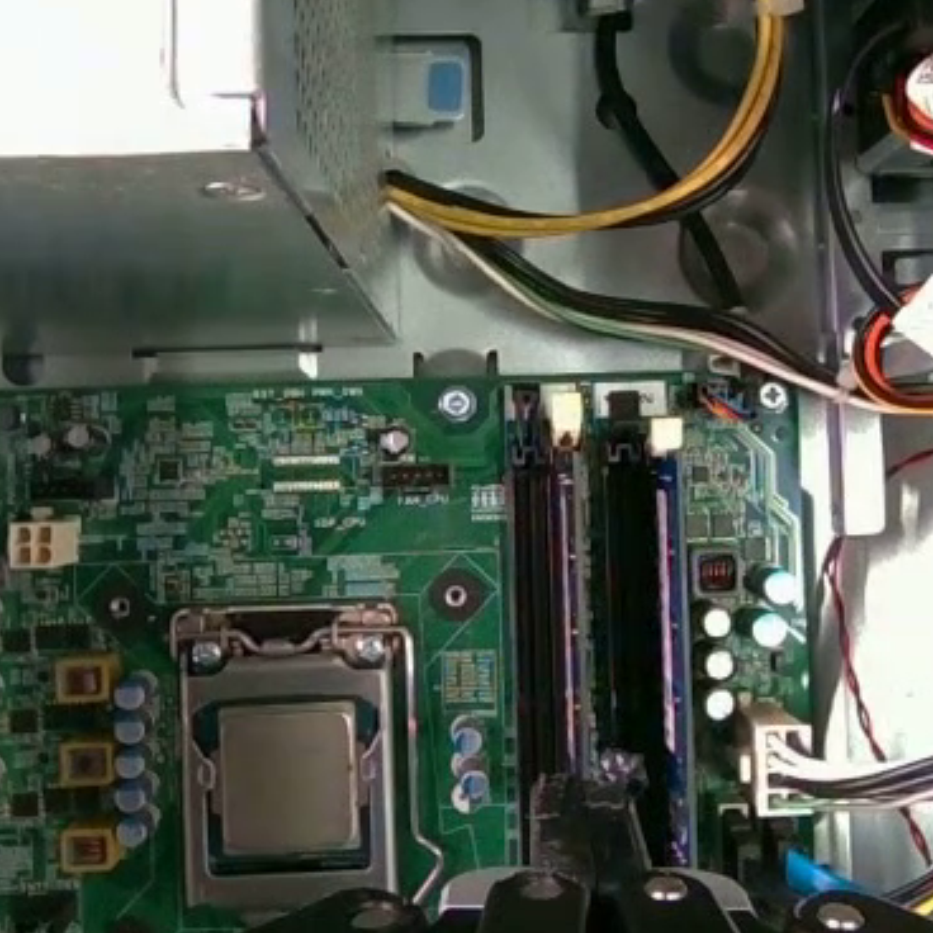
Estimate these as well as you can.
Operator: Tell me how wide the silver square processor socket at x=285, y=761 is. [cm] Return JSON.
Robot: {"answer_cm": 3.0}
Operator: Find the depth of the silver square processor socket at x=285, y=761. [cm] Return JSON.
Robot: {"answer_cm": 21.9}
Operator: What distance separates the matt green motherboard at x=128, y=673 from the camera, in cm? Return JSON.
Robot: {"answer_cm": 22.3}
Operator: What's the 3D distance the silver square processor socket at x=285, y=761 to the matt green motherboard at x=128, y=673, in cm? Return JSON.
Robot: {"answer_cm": 4.1}
